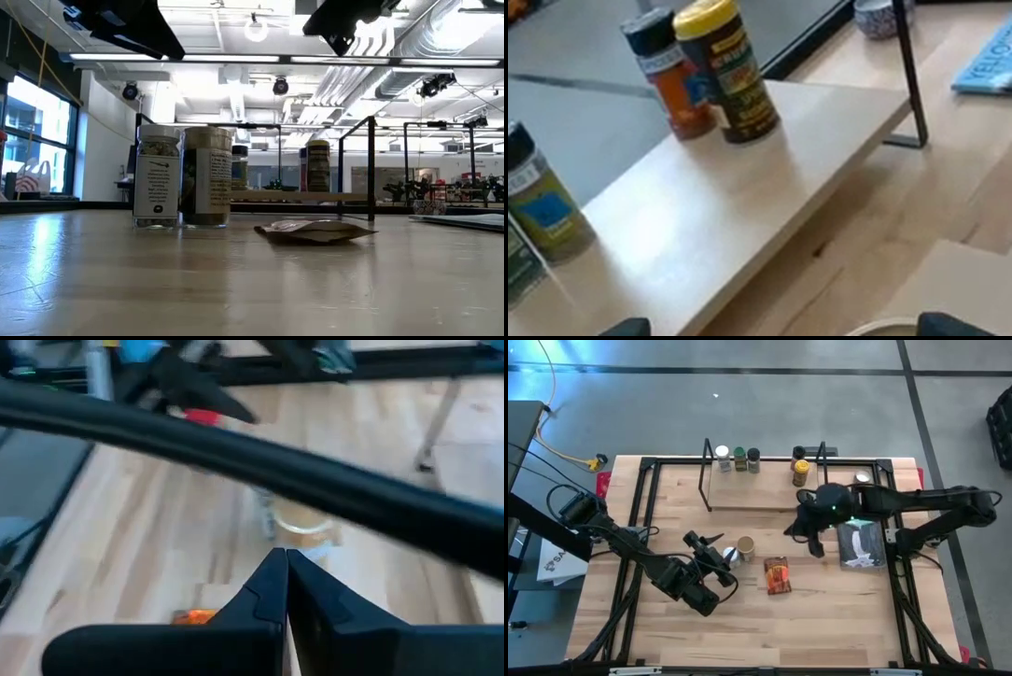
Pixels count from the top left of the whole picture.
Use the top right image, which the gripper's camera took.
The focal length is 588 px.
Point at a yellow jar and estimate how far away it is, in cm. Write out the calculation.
Position in the image: (733, 64)
Edge pixels: (699, 0), (750, 140)
Apparent size = √((750 − 699)² + (140 − 0)²) = 149 px
Physical size ≈ 11.3 cm
Depth = focal length × physical size / apparent size = 588 × 11.3 / 149 = 44.6 cm
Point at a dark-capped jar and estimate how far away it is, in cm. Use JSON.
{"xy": [666, 71], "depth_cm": 48.5}
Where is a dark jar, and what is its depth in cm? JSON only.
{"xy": [532, 190], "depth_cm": 40.8}
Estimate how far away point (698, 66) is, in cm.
44.8
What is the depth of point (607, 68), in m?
3.768
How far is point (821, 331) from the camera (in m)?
0.367
